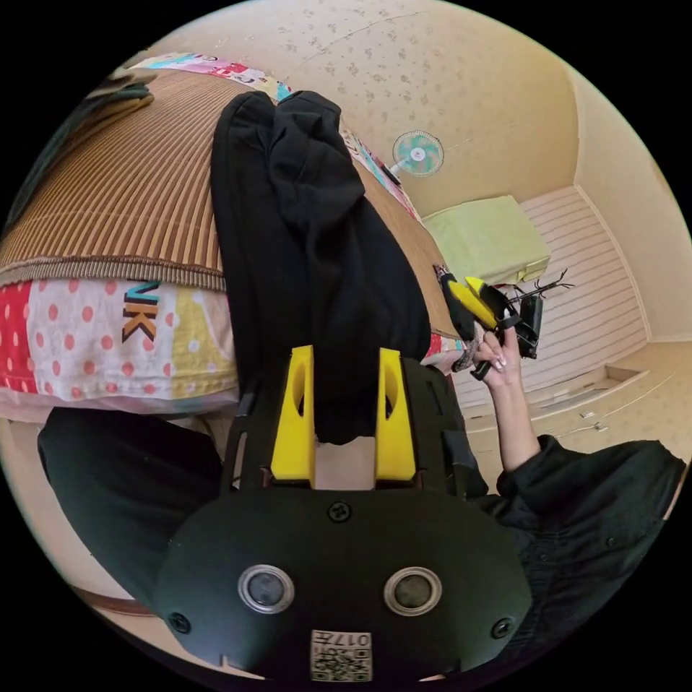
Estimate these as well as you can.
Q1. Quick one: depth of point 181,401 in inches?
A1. Somewhere near 5.3 in.

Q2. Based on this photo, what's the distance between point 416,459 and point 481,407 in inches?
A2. Roughly 108.2 in in a straight line.

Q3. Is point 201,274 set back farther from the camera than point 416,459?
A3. yes

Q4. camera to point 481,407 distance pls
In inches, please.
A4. 83.9 in.

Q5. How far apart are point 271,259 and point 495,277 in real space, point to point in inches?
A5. It's about 93.8 in.

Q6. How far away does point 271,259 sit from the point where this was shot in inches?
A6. 7.1 in or so.

